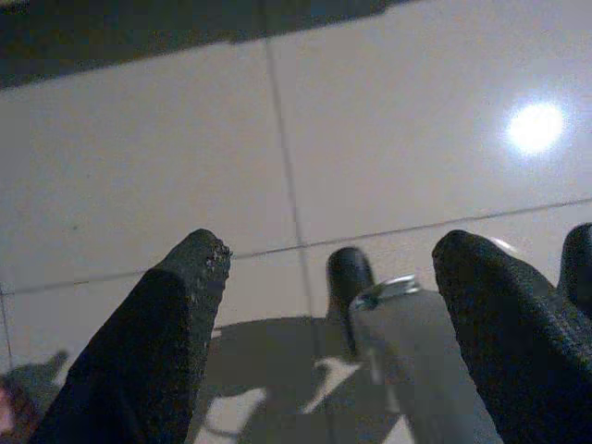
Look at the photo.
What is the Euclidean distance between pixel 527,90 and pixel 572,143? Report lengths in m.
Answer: 0.110 m.
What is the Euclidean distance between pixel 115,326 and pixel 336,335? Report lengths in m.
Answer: 0.579 m.
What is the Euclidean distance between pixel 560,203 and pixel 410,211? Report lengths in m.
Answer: 0.234 m.
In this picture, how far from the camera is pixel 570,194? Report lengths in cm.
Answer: 59.0 cm.
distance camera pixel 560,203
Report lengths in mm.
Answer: 592 mm.
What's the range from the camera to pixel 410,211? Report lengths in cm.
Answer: 62.1 cm.
